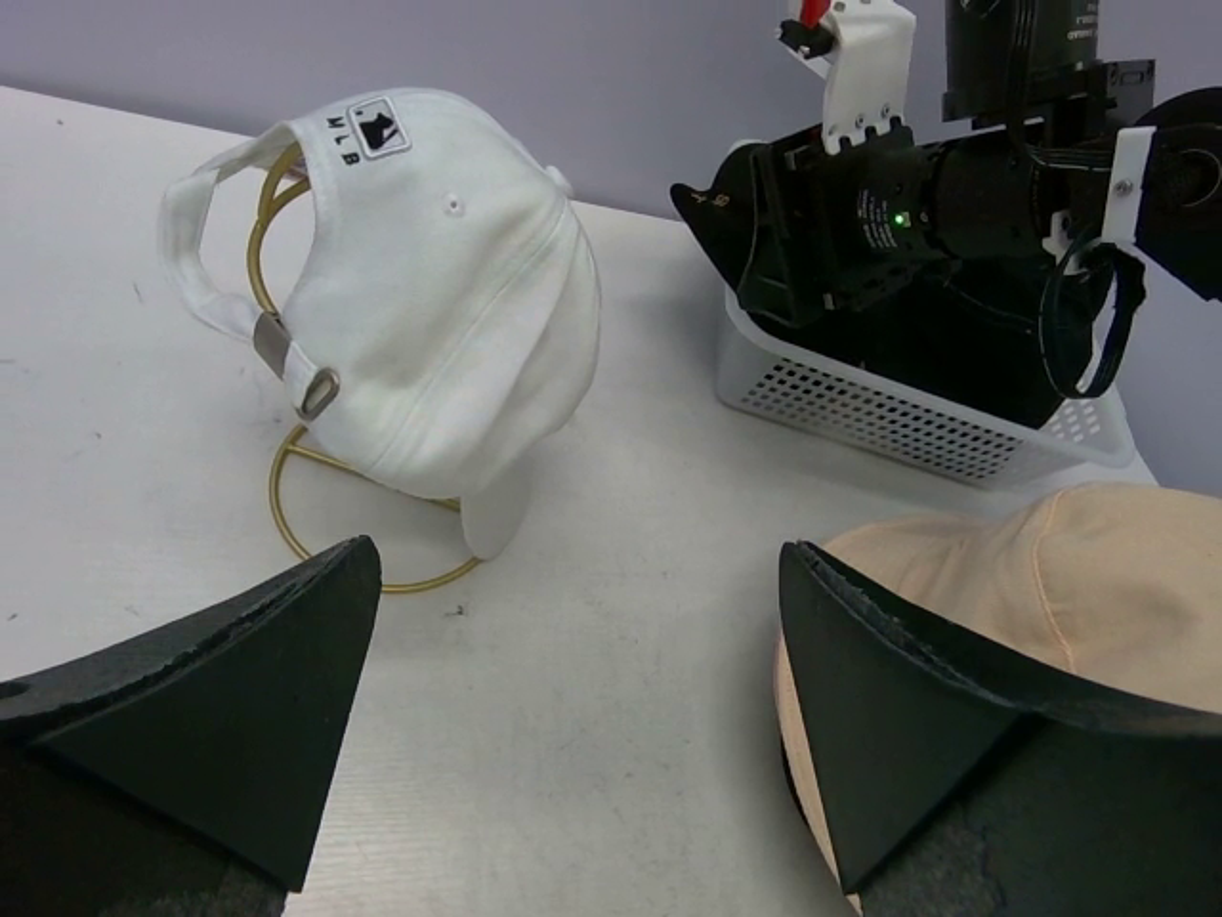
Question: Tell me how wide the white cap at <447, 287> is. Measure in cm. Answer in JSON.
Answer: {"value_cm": 17.2}

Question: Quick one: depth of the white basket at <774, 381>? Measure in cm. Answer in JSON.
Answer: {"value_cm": 54.9}

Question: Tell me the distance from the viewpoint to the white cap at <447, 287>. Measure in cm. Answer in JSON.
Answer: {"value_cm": 27.5}

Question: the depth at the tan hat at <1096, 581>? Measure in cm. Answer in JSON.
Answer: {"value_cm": 28.2}

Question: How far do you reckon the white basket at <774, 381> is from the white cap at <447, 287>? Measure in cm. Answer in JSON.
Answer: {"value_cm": 32.8}

